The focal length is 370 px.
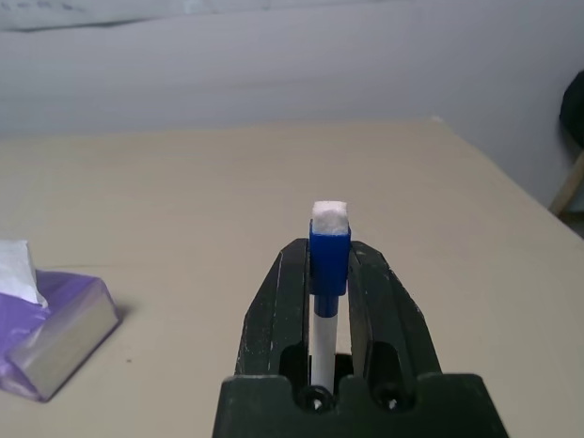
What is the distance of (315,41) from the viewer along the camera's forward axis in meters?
1.189

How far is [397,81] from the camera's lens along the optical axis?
1265mm

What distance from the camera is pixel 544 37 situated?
1.196 meters

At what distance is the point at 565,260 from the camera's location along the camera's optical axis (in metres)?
0.426

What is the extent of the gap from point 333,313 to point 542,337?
0.300 metres

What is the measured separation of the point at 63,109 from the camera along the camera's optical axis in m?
1.314

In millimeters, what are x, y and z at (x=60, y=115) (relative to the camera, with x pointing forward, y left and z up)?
(1325, 844, 380)

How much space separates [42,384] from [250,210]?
349 mm

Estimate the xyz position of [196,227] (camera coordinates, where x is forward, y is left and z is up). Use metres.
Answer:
(0.540, 0.140, -0.012)

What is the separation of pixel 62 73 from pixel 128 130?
0.270 metres

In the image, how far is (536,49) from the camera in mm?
1217

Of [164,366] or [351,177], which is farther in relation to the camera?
[351,177]

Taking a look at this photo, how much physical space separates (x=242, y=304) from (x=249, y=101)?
1.035 metres

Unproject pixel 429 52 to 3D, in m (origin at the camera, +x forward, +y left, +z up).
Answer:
(1.214, -0.453, 0.552)

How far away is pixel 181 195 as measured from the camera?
641mm

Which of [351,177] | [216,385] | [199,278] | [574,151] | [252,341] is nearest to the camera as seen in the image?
[252,341]

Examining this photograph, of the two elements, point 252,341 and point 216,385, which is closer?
point 252,341

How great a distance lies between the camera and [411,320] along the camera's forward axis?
0.084m

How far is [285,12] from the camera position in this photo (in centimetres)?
114.4

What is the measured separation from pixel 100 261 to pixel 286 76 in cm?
96.9

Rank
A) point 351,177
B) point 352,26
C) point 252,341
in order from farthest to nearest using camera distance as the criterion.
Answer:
point 352,26 → point 351,177 → point 252,341

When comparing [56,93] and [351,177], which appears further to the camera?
[56,93]

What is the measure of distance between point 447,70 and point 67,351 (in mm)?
1333
